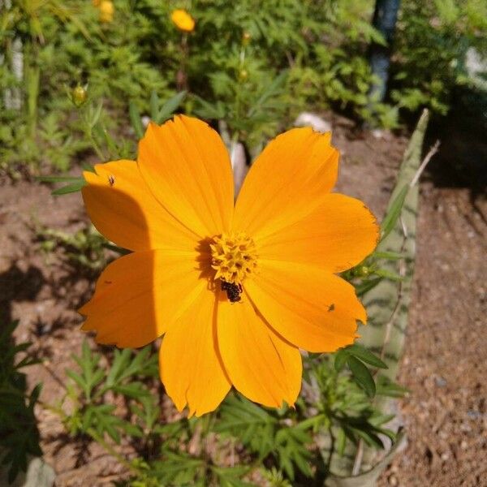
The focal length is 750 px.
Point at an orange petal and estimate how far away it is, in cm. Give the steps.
Location: (195, 359)
Opposite edges: (195, 414), (201, 290)
Apparent span = √((201 − 195)² + (414 − 290)²) = 124 px
True span ≈ 2.7 cm
Distance from the camera = focal length × true span ÷ apparent span = 750 × 2.7 ÷ 124 = 16.3 cm
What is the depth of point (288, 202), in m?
0.17
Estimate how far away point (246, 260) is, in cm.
17.5
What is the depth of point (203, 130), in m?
0.16
